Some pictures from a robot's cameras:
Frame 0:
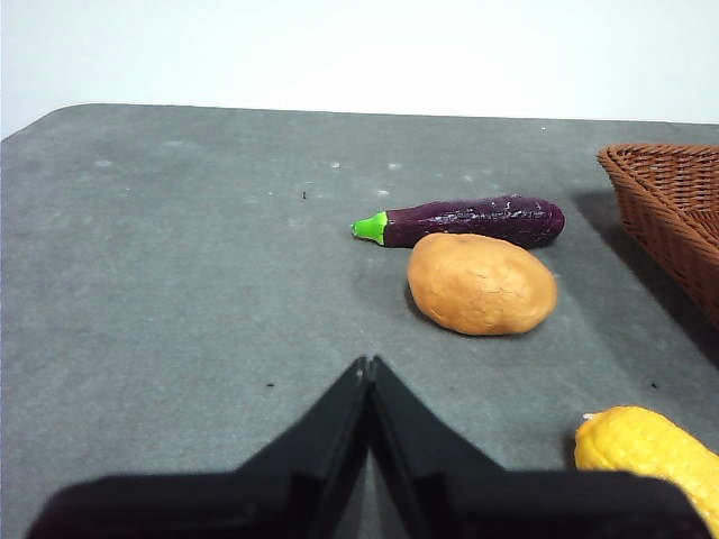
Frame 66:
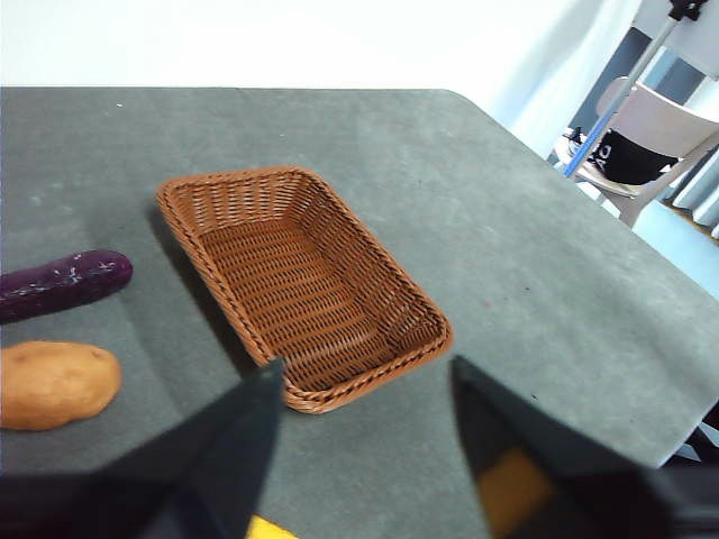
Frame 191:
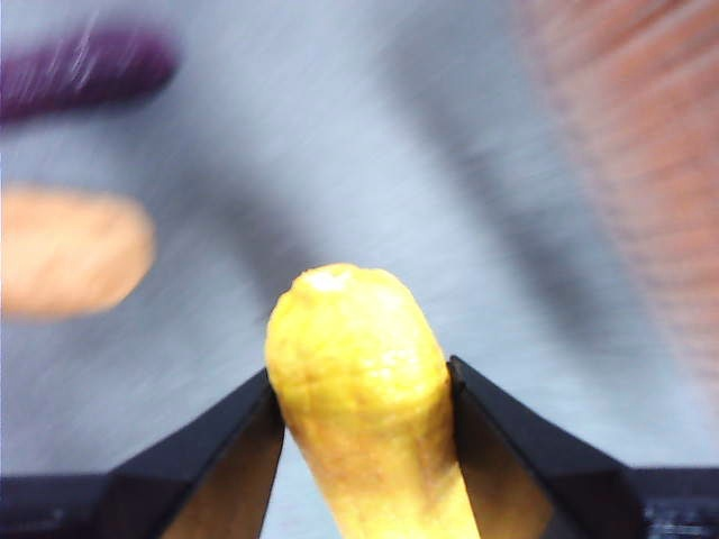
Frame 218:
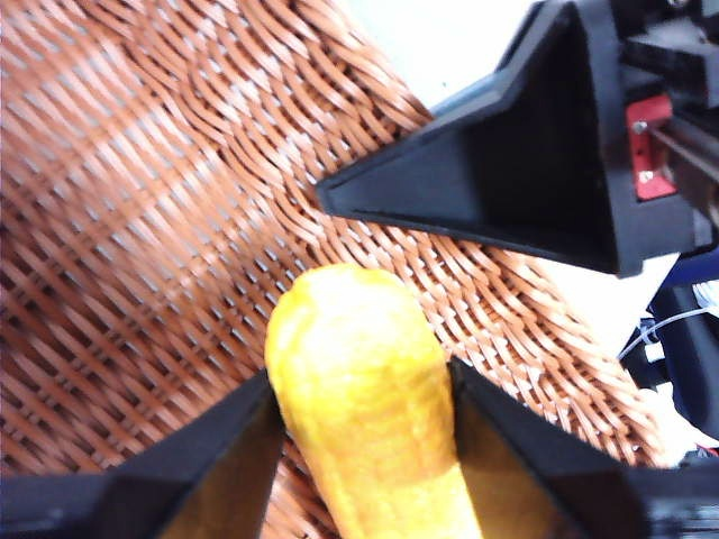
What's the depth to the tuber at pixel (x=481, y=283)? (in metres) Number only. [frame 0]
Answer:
0.298
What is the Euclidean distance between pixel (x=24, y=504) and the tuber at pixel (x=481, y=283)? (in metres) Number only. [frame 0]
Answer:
0.245
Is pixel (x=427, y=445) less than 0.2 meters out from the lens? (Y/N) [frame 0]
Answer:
Y
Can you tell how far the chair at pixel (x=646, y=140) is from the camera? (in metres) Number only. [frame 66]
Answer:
1.818
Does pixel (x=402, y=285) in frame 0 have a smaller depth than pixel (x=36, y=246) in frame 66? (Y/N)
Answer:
Y
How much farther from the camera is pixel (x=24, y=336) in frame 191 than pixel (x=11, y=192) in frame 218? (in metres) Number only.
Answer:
0.104
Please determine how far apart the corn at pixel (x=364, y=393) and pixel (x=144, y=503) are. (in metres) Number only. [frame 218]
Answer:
0.063
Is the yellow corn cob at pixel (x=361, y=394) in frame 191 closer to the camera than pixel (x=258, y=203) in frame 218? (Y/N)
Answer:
Y
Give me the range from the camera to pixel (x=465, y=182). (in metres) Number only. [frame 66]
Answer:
0.876
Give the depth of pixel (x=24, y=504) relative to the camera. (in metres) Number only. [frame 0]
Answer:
0.216
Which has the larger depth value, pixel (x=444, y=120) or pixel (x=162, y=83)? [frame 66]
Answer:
pixel (x=444, y=120)
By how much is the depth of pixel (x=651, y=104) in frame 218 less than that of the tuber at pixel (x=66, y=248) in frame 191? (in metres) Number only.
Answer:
0.092
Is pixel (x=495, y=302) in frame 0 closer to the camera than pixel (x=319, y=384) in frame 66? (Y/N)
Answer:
Y
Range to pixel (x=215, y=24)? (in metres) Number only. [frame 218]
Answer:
0.175
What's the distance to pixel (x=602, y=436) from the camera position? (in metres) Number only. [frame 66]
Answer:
0.554
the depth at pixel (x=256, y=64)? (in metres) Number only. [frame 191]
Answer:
0.345
